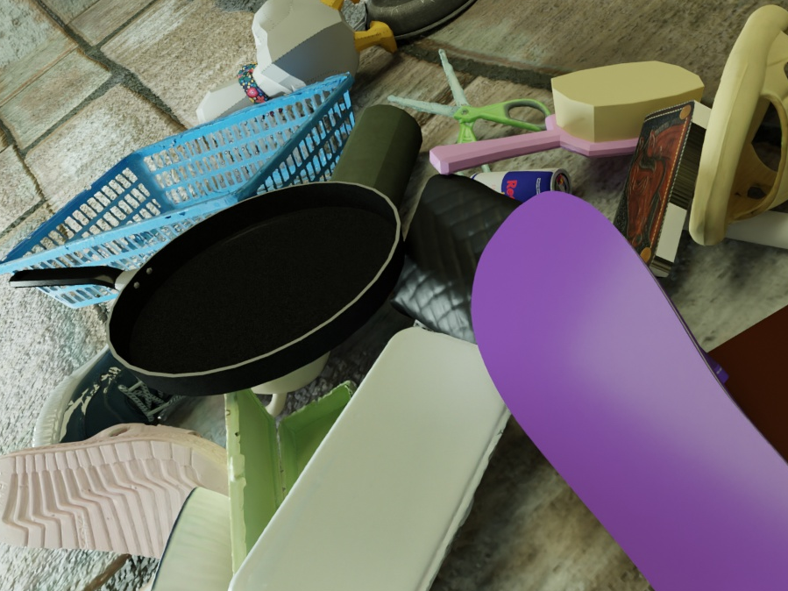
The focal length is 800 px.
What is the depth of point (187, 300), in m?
0.609
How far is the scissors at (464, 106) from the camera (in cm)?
77.6
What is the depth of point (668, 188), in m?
0.559
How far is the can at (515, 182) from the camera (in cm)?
69.5
